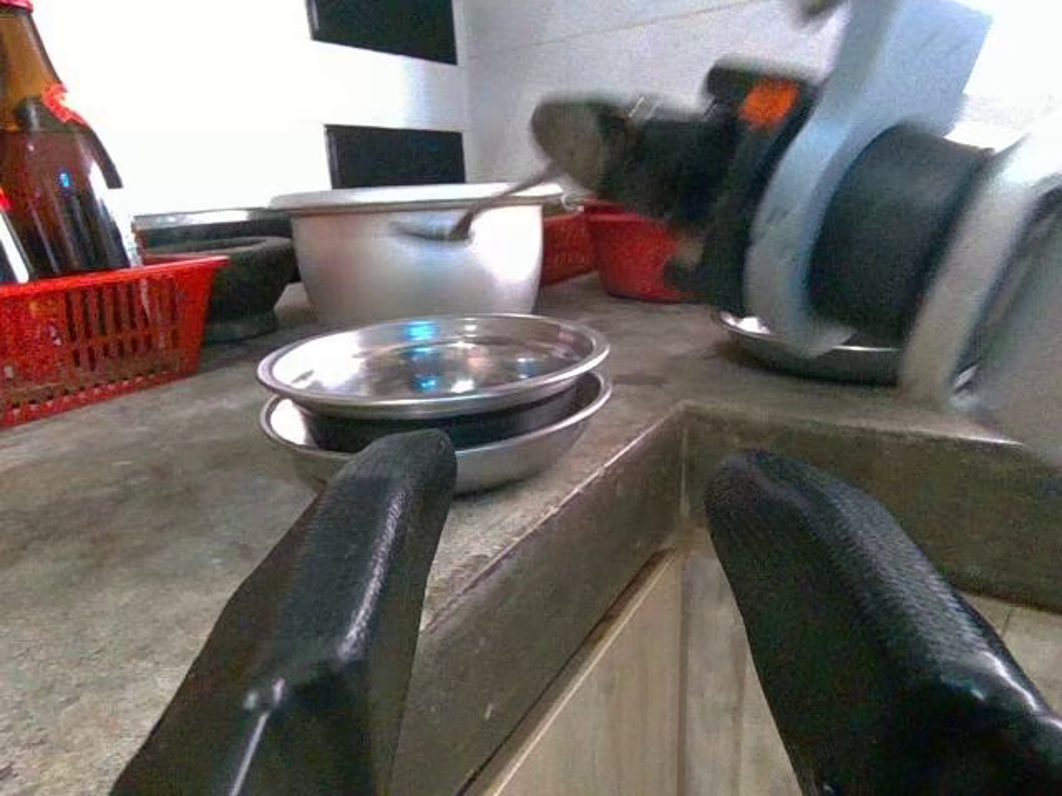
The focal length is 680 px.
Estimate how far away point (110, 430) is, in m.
0.389
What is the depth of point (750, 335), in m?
0.423
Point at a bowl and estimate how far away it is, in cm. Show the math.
Pixel: (367, 272)
Endpoints: (298, 260), (542, 248)
Size in the image = √((542 − 298)² + (260 − 248)²) = 244 px
Physical size ≈ 19.1 cm
Distance = focal length × physical size ÷ size in the image = 680 × 19.1 ÷ 244 = 53.2 cm
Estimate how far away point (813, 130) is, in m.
0.127
